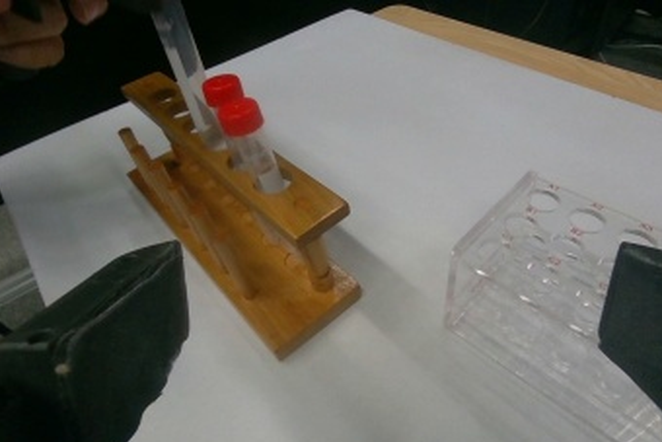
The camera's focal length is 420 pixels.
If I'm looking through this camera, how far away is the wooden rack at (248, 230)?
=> 31.3 centimeters
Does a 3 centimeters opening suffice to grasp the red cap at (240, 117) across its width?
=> yes
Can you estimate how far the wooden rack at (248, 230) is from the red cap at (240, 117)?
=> 12.5 centimeters
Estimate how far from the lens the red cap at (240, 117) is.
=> 20.2 centimeters
